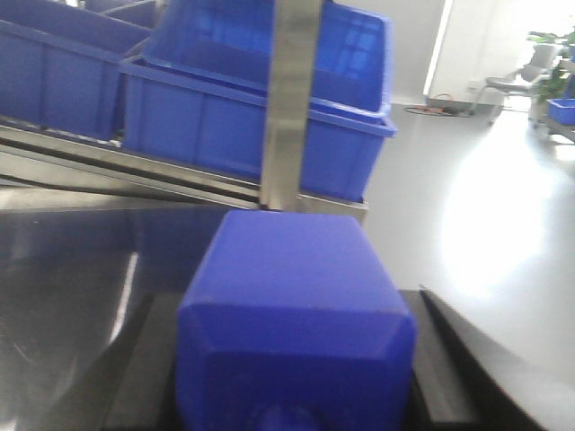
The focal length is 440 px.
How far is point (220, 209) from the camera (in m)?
0.731
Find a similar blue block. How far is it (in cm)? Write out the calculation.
Position in the image: (296, 325)
Edge pixels: (178, 321), (413, 321)
Span in the image = 413 − 178 = 235 px
Actual span ≈ 3.9 cm
Depth = focal length × actual span / span in the image = 440 × 3.9 / 235 = 7.3 cm
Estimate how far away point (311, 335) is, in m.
0.072
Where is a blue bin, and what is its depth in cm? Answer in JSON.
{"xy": [63, 51], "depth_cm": 76.5}
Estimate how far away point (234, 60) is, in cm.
97.6
